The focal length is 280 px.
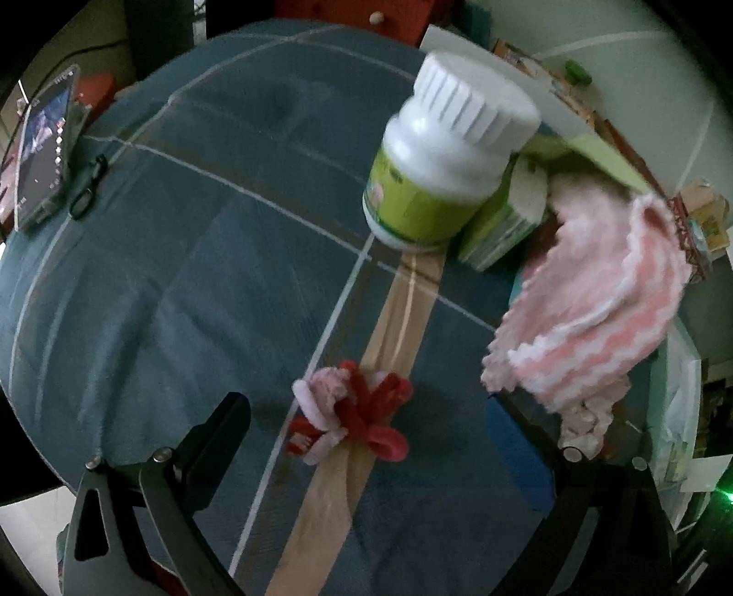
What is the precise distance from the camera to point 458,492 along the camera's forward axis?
12.3 cm

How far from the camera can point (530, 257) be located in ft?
0.515

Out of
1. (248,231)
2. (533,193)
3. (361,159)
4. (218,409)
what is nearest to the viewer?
(218,409)

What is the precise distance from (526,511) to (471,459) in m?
0.067

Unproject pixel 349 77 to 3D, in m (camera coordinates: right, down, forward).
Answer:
(-0.014, -0.215, 0.187)

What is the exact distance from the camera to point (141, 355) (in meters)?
0.106

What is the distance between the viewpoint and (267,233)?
0.451 ft

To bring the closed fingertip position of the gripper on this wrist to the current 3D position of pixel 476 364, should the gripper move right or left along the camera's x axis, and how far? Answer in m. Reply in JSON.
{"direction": "right", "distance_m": 0.062}

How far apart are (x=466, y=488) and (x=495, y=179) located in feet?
0.498

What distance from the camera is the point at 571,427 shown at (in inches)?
5.25

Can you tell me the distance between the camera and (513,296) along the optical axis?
0.521 ft

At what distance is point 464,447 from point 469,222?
4.86 inches

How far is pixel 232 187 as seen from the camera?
0.139 metres

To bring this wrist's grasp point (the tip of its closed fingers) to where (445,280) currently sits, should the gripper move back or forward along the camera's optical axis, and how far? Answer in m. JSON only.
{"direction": "forward", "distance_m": 0.024}

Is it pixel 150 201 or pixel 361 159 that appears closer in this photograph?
pixel 150 201

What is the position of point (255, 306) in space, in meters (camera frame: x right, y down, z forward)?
(-0.051, -0.004, 0.127)

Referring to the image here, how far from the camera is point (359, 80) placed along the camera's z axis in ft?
0.618

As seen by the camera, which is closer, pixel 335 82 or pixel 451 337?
pixel 451 337

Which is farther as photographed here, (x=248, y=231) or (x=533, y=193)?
(x=248, y=231)

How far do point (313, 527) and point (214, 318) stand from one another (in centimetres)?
11.0

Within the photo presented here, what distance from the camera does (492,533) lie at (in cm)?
11.8

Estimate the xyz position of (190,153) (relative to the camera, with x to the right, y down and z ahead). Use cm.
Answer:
(-11.5, -10.7, 13.7)

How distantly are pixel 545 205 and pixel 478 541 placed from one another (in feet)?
0.615

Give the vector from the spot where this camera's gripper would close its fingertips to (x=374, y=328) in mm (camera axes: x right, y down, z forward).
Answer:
(5, -28, 7)

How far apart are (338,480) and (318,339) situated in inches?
2.65

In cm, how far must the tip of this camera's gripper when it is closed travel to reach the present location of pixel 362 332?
2.7

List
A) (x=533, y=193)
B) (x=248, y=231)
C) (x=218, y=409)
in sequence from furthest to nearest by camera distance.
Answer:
(x=248, y=231) → (x=533, y=193) → (x=218, y=409)
